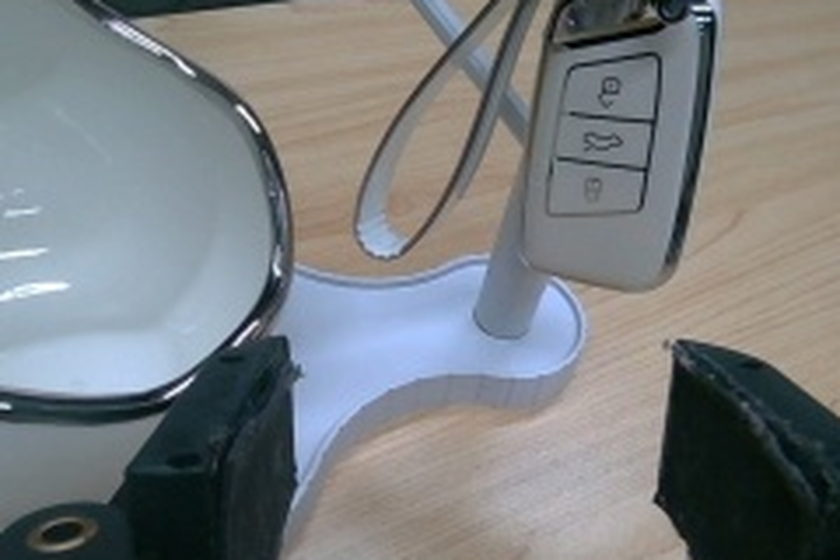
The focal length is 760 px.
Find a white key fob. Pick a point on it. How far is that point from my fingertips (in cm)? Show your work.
Where the fingertips would meet: at (475, 397), depth: about 11.2 cm
White key fob: at (624, 85), depth: about 16.1 cm
Ahead = object depth - fingertip depth = 16.1 - 11.2 = 4.9 cm
Right of the fingertips: about 3.7 cm
Down from the fingertips: about -6.4 cm
Total distance = sqrt(ahead^2 + right^2 + down^2) = sqrt(4.9^2 + 3.7^2 + (-6.4)^2) = 8.9 cm
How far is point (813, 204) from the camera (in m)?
0.351
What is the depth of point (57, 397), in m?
0.139
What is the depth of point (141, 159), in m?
0.212
